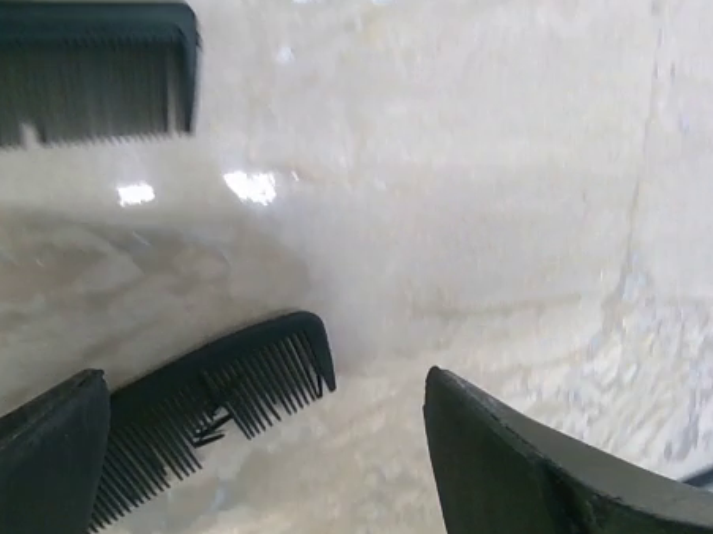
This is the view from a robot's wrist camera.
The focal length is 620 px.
gripper advance to level with the comb = 0.009m
the comb sideways correction = left: 0.010m
